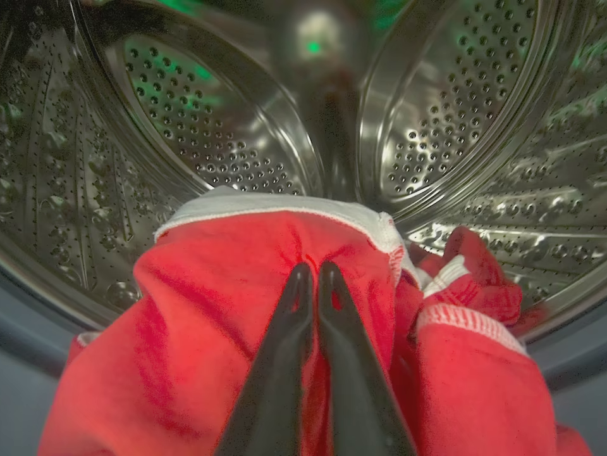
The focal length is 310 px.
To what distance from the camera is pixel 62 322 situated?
175 millimetres

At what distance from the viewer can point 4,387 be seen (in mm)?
136

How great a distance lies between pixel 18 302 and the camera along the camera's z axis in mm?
159

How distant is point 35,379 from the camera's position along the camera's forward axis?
0.487ft
